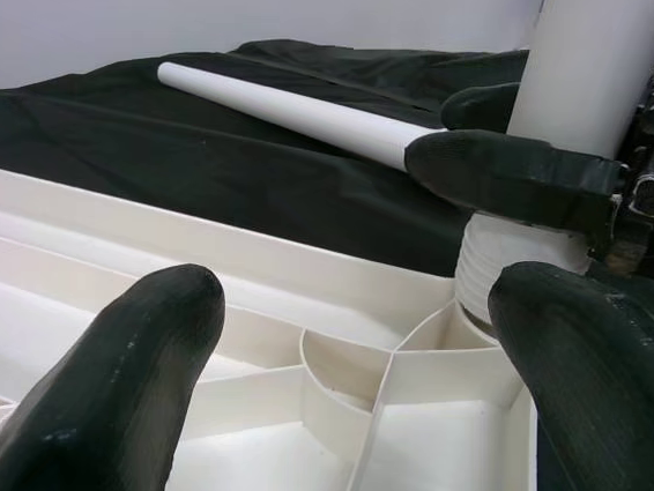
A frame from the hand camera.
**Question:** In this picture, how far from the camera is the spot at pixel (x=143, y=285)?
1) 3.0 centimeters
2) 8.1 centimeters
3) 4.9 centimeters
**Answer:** 2)

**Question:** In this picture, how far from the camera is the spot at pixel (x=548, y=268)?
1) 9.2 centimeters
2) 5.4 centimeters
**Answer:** 1)

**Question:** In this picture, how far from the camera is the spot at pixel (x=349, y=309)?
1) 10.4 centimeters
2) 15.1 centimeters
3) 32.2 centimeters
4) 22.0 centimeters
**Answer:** 4)

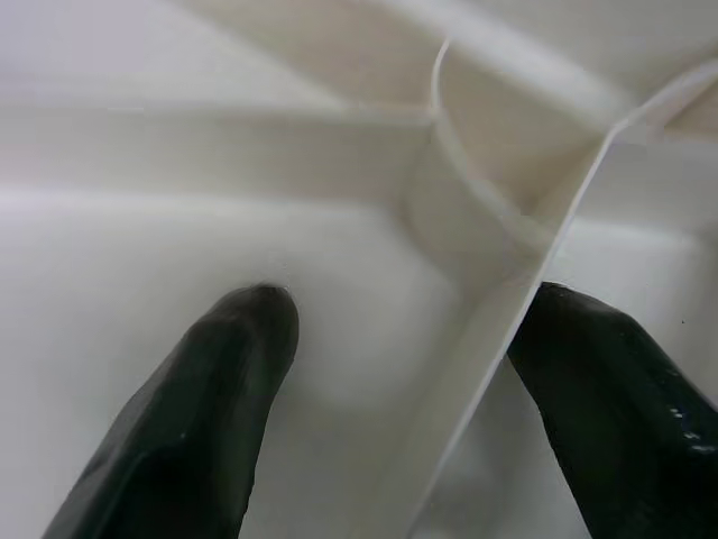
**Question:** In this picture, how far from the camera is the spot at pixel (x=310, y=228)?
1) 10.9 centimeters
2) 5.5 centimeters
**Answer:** 1)

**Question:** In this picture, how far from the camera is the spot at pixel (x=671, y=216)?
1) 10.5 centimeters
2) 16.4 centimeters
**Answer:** 1)

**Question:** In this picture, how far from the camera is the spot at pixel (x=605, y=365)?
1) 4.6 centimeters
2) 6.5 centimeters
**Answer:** 2)

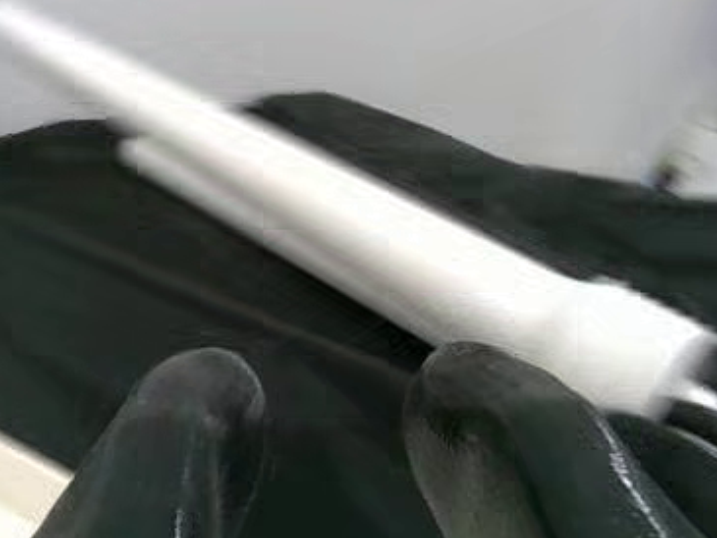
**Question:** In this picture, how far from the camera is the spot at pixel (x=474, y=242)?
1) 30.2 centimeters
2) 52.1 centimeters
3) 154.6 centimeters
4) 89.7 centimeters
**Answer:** 1)

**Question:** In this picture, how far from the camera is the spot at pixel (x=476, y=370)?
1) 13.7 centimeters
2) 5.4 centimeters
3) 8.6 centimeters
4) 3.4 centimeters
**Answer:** 3)

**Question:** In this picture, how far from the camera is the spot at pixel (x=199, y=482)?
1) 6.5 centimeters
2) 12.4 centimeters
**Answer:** 1)

